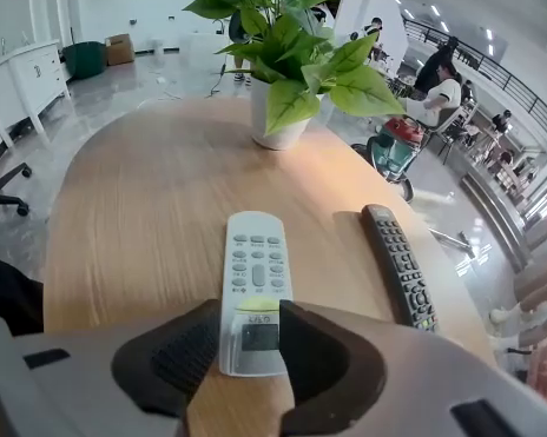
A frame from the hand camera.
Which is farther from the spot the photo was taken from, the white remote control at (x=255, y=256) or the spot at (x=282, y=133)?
The spot at (x=282, y=133)

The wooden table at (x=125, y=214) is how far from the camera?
144 millimetres

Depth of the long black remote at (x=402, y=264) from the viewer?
176 millimetres

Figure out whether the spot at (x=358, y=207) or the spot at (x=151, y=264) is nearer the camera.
The spot at (x=151, y=264)

